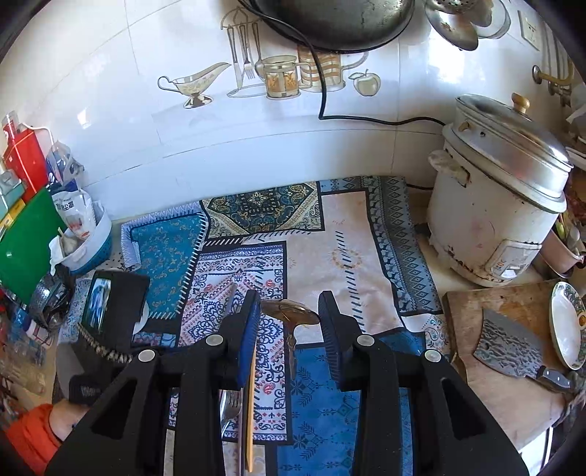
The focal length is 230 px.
At what distance from the camera does point column 289, row 159 appear in cm?
=> 39.4 centimetres.
Does point column 92, row 243 appear deeper in the image than point column 171, row 377?
=> Yes.
distance from camera to point column 445, row 198 in cm?
=> 28.4 centimetres.
Say the depth of point column 451, row 119. I need it in cm.
=> 30.0 centimetres.
Quick check: how far is point column 113, row 142 from point column 445, row 198 in cm?
=> 63.0 centimetres.
